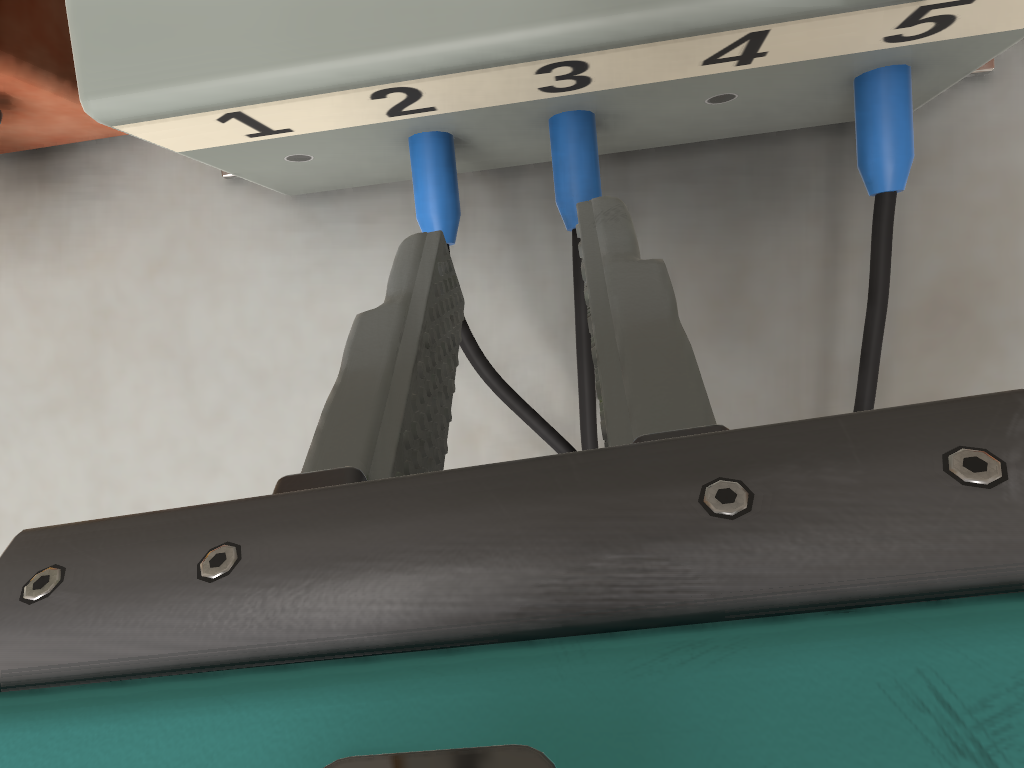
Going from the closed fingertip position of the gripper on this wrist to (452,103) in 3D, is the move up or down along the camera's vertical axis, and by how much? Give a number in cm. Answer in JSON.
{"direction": "up", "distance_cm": 3.8}

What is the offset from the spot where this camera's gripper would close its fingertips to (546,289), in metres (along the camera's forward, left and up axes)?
(0.086, -0.011, 0.004)

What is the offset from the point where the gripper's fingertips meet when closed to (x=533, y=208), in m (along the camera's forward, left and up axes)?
(0.084, -0.006, 0.033)

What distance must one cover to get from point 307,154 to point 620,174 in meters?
0.10

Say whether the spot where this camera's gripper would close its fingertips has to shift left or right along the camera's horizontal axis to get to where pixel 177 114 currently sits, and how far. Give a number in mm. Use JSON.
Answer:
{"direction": "left", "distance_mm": 78}

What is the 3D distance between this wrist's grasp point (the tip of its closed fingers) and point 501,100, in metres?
0.04

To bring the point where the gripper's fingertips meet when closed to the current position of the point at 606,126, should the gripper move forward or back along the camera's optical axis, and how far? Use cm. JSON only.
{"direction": "forward", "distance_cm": 4.2}

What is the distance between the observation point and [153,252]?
256mm

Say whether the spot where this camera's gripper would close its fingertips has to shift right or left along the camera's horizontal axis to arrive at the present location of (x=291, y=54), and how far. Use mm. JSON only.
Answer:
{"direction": "left", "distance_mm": 48}

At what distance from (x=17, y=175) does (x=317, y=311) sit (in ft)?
0.44

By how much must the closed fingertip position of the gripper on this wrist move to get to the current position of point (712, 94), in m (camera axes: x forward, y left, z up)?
(0.022, -0.051, 0.046)

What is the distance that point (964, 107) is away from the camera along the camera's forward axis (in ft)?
0.69

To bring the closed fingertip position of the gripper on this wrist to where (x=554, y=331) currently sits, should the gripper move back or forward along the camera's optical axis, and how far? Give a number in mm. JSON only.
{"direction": "forward", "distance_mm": 87}

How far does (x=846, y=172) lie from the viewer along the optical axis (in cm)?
21.9

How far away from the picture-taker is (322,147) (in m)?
0.19

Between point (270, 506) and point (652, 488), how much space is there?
0.134 ft

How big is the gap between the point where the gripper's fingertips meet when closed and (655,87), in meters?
0.06

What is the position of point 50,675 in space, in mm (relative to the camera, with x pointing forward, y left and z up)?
(61, 43, -27)

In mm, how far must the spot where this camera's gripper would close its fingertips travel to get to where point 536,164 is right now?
96

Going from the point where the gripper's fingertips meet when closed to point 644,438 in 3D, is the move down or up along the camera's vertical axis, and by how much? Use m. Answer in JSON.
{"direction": "down", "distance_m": 0.036}
